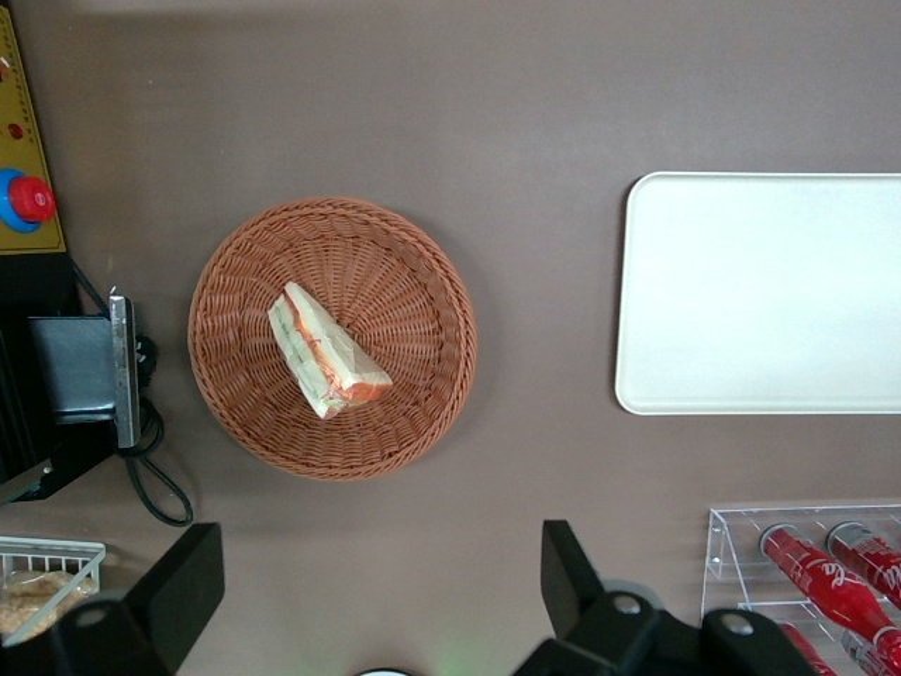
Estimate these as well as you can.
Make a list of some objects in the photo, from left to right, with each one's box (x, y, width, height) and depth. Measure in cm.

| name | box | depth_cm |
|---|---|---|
| white plastic basket | [0, 537, 106, 109] | 64.2 |
| red emergency stop button | [7, 176, 49, 47] | 52.0 |
| brown wicker basket | [189, 197, 288, 283] | 57.8 |
| wrapped sandwich | [269, 282, 124, 138] | 50.1 |
| white tray | [615, 173, 286, 241] | 59.8 |
| clear plastic bin | [701, 504, 200, 172] | 67.2 |
| red soda bottle | [760, 524, 141, 145] | 55.4 |
| red soda bottle | [826, 522, 75, 86] | 61.9 |

